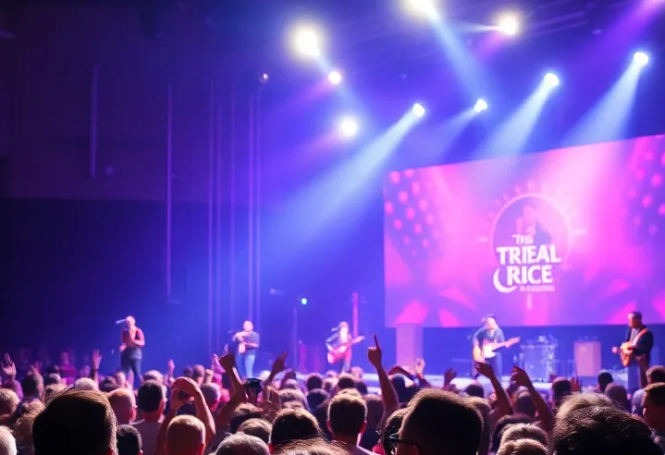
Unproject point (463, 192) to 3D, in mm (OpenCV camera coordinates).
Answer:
(2511, -654, 16826)

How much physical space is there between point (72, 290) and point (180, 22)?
5.57 meters

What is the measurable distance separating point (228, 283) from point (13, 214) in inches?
173

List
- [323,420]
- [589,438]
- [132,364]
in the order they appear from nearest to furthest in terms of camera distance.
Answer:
[589,438] → [323,420] → [132,364]

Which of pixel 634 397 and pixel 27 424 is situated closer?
pixel 27 424

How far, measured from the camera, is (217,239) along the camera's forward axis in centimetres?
1664

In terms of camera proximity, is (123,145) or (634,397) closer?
(634,397)

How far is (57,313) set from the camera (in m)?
15.8

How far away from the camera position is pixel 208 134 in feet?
55.3

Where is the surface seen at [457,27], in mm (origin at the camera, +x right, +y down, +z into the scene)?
(2086, -3366, 14936)

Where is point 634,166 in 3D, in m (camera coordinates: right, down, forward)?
(5.10, -1.01, 15.13)

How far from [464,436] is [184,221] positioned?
572 inches

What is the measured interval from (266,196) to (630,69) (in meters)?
7.99

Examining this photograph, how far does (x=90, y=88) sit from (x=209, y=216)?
10.9 ft

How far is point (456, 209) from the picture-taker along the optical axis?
16857 millimetres

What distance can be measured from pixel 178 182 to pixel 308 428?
13.5 metres

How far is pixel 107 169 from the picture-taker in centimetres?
1600

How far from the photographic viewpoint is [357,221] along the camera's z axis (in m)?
19.1

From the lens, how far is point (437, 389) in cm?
267

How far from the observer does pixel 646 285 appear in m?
14.9

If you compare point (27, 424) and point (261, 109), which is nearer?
point (27, 424)

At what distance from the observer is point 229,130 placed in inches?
668

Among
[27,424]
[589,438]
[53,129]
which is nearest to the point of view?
[589,438]
